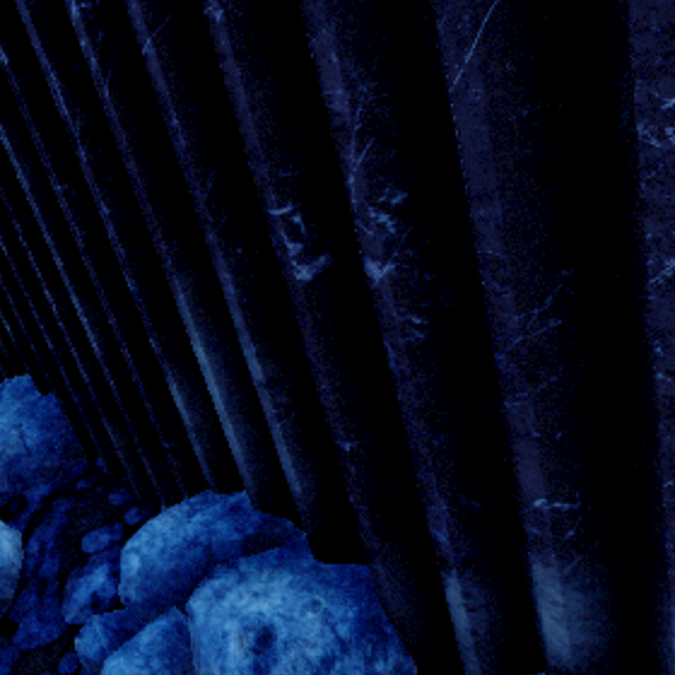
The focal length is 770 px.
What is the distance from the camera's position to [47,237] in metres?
4.99

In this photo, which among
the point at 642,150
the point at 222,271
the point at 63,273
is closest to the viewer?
the point at 642,150

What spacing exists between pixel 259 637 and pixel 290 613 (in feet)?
0.72

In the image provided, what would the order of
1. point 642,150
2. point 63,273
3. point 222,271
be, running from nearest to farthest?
point 642,150
point 222,271
point 63,273

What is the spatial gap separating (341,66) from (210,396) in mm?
2724

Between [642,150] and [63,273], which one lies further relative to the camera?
[63,273]

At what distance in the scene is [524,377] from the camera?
2686 mm

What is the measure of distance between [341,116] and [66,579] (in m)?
4.89

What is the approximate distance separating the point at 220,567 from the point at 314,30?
3.28 meters

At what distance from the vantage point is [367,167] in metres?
2.66

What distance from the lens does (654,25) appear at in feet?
6.08

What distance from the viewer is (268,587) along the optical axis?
4.41m

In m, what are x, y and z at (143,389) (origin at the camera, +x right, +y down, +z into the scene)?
(-1.36, 0.36, 5.17)

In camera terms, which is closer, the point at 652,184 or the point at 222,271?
the point at 652,184

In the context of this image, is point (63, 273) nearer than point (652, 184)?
No

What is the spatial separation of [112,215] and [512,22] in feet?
8.73

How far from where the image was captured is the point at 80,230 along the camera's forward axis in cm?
457

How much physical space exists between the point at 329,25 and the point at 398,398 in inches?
57.8

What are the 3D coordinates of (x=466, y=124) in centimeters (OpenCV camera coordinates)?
(34, -61, 230)

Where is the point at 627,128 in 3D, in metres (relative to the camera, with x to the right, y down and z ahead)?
(0.67, -0.51, 2.06)

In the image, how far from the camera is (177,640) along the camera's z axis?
4489 mm

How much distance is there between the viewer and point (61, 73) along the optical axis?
3767 millimetres

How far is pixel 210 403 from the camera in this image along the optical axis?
15.8 feet
